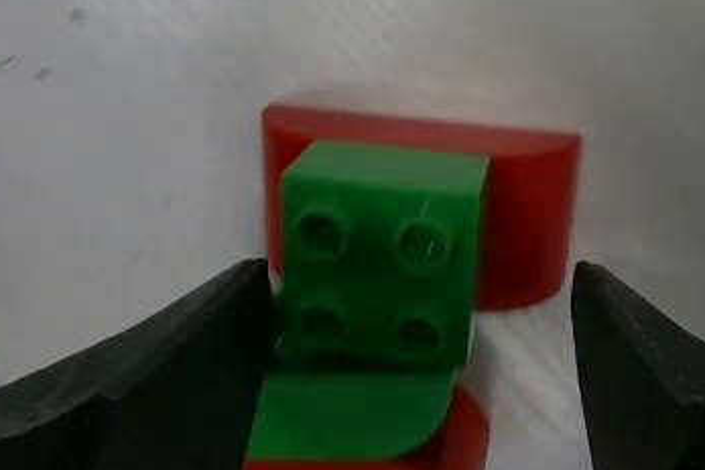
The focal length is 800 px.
Does moving the red lego near (x=533, y=163) to the image centre require decreasing its x-coordinate? Format: JSON
Answer:
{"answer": "yes"}
To reach the red lego near (x=533, y=163) from the image centre, should the gripper move away from or towards the image's right edge? Format: JSON
Answer:
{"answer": "towards"}
